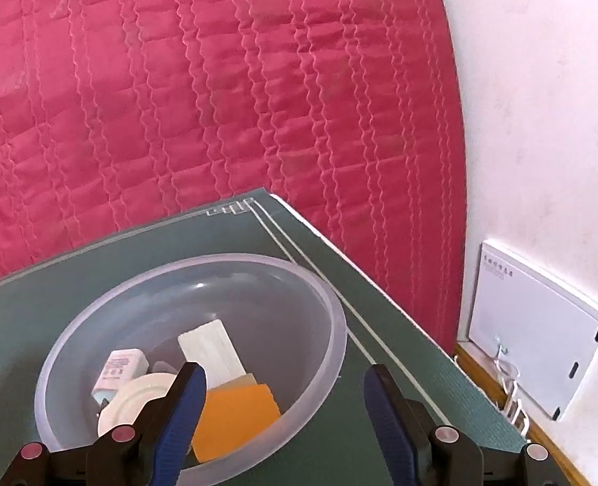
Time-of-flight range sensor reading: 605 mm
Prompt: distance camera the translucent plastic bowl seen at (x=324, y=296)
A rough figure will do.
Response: The distance from the camera to the translucent plastic bowl seen at (x=324, y=296) is 228 mm.

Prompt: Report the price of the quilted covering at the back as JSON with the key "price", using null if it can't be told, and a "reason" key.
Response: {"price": null, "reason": "The price can't be told from the photo."}

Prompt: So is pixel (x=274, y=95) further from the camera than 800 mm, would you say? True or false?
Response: False

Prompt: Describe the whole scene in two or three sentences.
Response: A translucent plastic bowl holding a few small items, including an orange block and some white objects, sits on a dark green surface with pale lines. Behind it hangs a quilted red covering, and to the right a white panel with cables is mounted low on a pale wall. Dark gripper fingers reach in from the bottom edge.

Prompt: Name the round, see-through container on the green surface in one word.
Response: Bowl

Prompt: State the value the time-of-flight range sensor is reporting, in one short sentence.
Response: The time-of-flight range sensor reads 605 mm.

